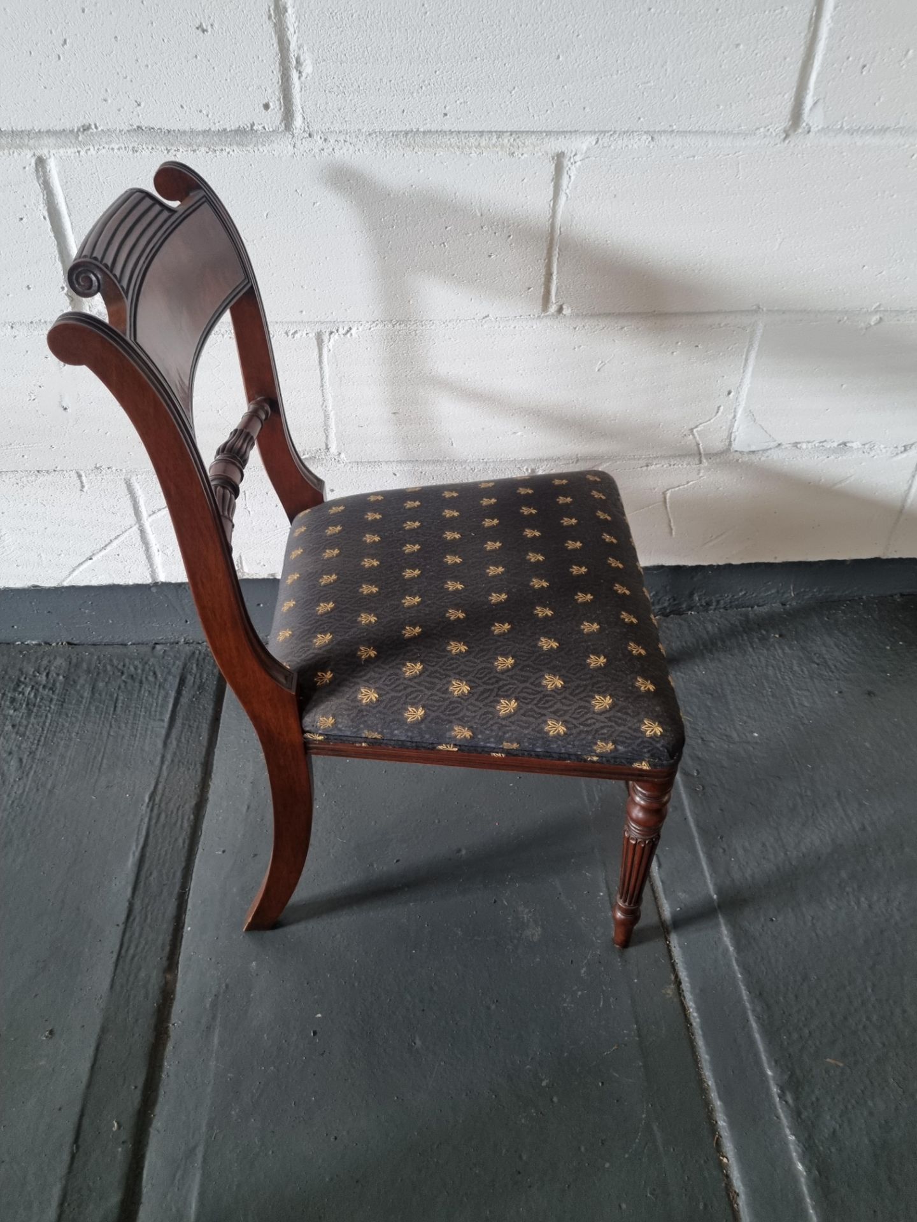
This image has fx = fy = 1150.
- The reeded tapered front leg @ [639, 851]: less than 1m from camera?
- Nope
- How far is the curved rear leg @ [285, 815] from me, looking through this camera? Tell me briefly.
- 1.43m or so.
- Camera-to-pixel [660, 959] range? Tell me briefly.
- Close to 1.56m.
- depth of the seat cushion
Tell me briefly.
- Maybe 1.38m.
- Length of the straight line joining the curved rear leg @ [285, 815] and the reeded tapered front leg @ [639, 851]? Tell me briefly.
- ~0.44m
